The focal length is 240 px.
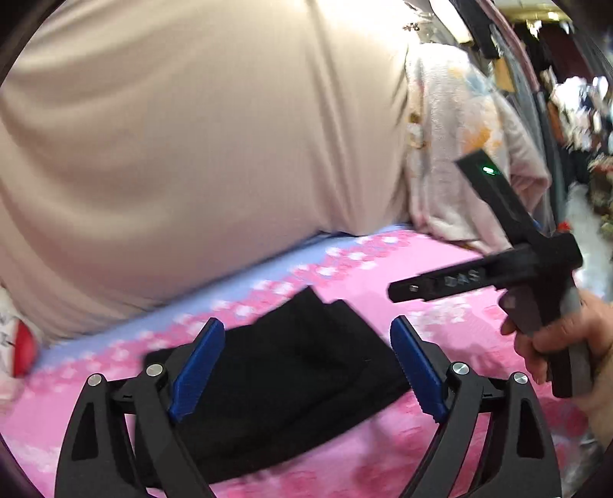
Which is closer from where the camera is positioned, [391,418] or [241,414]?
[391,418]

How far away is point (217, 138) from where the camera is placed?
38.7 cm

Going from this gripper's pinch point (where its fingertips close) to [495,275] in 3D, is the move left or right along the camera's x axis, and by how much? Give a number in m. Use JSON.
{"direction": "right", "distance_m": 0.125}

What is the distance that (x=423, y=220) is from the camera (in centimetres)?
57.2

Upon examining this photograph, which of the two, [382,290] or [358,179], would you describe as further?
[358,179]

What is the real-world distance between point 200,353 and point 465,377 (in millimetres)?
102

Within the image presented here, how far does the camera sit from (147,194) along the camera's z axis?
357 millimetres

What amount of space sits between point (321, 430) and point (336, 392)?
4.9 cm

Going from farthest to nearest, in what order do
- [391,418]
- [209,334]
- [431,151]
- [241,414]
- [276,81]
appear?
[431,151], [276,81], [241,414], [391,418], [209,334]

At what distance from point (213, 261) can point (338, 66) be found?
21.26 inches

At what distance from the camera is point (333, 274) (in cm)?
49.1

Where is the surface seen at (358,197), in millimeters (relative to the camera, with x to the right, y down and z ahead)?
(127, -152, 581)

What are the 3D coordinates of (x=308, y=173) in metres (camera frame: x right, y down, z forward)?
(0.001, -0.189, 0.515)

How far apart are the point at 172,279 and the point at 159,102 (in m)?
0.374

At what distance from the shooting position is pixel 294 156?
479 millimetres

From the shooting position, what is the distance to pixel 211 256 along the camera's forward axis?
48.2 cm

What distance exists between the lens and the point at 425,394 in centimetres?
6.9

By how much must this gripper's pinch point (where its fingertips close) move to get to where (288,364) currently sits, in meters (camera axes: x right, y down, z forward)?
(-0.023, 0.095, 0.136)

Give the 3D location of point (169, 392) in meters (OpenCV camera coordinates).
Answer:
(-0.047, 0.046, 0.061)

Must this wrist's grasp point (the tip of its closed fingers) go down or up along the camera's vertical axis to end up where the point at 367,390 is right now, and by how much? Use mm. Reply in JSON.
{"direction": "down", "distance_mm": 101}

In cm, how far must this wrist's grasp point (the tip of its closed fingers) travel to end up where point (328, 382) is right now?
14.3

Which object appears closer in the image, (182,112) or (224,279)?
(182,112)

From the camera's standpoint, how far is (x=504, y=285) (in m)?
0.121

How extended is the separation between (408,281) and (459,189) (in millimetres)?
472

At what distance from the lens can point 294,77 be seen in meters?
0.402

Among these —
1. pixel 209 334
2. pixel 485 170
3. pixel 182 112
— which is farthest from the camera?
pixel 182 112

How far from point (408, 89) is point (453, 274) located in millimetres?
627
